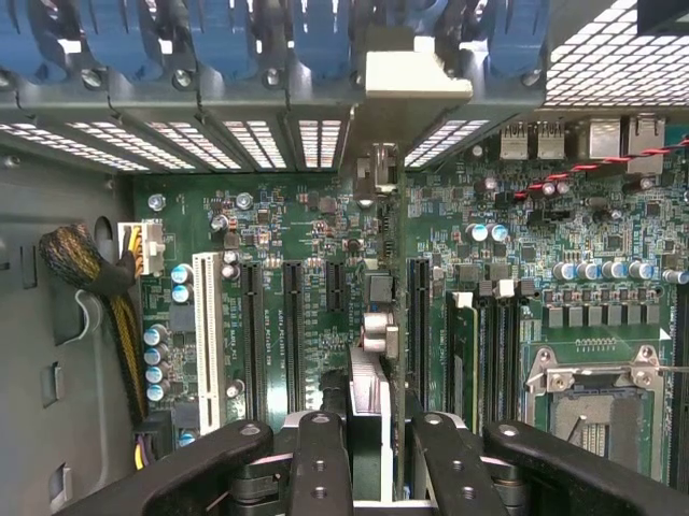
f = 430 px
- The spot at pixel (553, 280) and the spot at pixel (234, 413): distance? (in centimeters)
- 17.6cm
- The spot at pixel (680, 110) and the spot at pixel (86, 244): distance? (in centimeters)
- 24.0cm
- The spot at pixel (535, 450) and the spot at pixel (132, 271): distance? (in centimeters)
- 14.8cm
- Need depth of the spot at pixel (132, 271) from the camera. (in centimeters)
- 16.4cm
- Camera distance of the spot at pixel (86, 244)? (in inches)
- 5.5in
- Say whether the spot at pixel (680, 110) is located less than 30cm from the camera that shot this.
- Yep
